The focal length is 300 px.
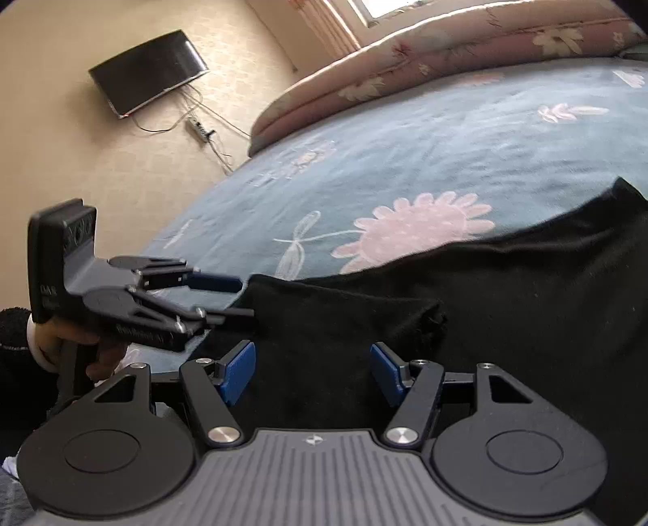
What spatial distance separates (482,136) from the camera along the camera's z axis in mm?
312

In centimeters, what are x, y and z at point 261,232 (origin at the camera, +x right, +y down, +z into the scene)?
(-7.9, -6.7, 43.8)

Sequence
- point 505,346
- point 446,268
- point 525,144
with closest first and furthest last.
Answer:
point 505,346 < point 446,268 < point 525,144

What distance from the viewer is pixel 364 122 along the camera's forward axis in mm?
658

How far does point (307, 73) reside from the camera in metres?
2.24

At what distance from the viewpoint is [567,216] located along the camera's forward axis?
14.2 centimetres

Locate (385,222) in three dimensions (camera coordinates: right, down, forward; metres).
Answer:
(0.069, -0.053, 0.282)

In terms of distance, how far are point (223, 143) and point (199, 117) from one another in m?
0.26

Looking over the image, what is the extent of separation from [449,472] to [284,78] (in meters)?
2.74

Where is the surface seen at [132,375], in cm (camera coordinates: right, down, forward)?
(-5.7, 3.0, 7.7)

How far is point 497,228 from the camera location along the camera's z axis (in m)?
0.19

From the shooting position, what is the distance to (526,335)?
0.12 m

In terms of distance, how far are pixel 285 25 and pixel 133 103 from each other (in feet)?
5.30

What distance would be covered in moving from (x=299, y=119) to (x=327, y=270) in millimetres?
1103

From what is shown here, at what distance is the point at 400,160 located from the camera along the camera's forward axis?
0.38 metres

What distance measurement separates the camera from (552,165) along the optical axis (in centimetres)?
20.1

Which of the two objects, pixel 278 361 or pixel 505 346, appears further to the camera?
pixel 278 361

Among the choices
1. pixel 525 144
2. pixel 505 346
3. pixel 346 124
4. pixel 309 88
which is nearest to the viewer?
pixel 505 346

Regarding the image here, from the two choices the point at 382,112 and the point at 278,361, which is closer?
the point at 278,361

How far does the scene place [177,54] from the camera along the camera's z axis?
4.600 feet

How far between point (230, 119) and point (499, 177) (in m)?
2.06

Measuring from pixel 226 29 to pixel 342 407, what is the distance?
2687 mm

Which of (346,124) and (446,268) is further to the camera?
(346,124)
